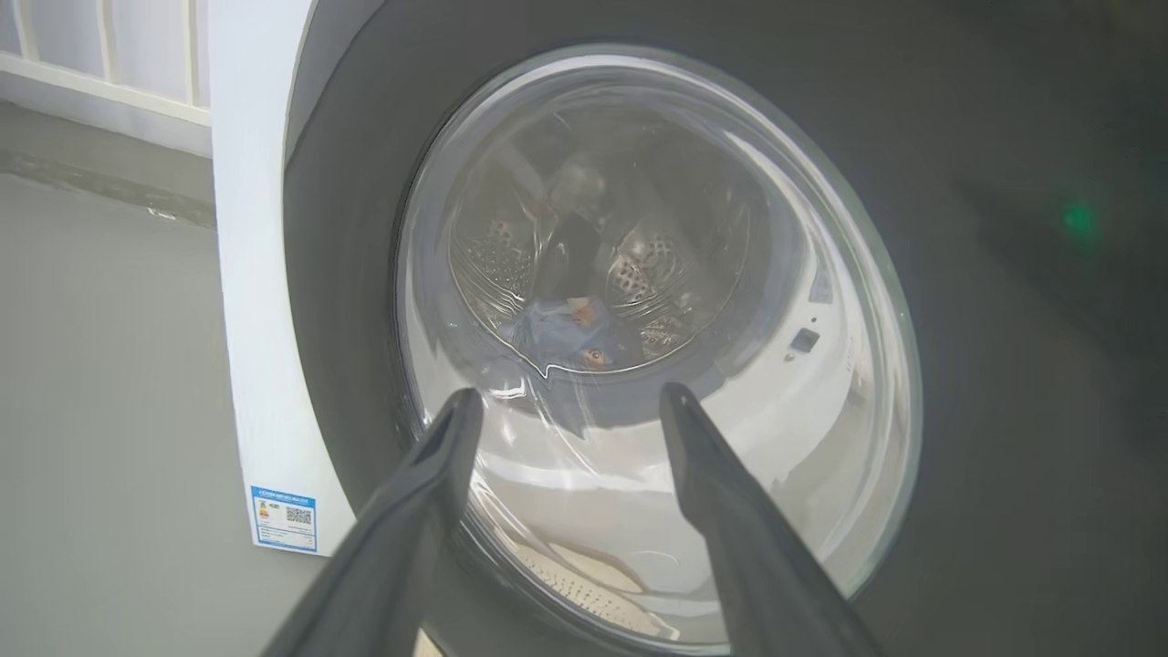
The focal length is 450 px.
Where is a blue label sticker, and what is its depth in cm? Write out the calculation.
Location: (284, 518)
Endpoints: (252, 514), (317, 525)
Size in pixels = √((317 − 252)² + (525 − 514)²) = 66 px
Actual size ≈ 7.3 cm
Depth = focal length × actual size ÷ size in pixels = 450 × 7.3 ÷ 66 = 49.8 cm
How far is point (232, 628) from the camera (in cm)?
45.1
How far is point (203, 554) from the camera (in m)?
0.499
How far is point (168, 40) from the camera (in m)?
0.817
